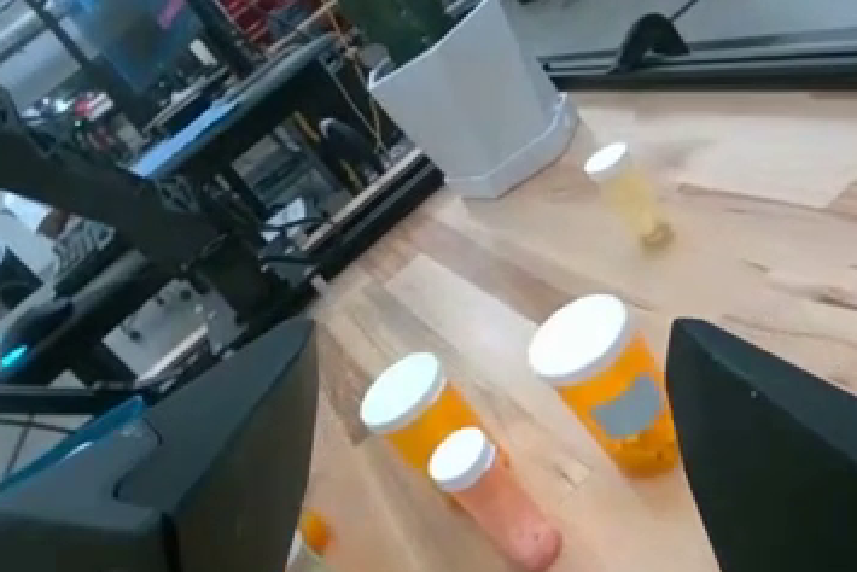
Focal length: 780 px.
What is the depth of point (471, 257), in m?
0.611
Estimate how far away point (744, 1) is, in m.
3.222
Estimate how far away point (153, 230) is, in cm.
66.0
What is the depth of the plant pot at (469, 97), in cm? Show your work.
Real span ≈ 13.6 cm
Opposite edges: (435, 47), (536, 170)
Span in the image = √((536 − 435)² + (170 − 47)²) = 159 px
Distance = focal length × real span ÷ span in the image = 780 × 13.6 ÷ 159 = 66.7 cm
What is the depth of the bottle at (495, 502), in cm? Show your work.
Real span ≈ 6.8 cm
Opposite edges: (444, 440), (549, 566)
Span in the image = √((549 − 444)² + (566 − 440)²) = 164 px
Distance = focal length × real span ÷ span in the image = 780 × 6.8 ÷ 164 = 32.3 cm
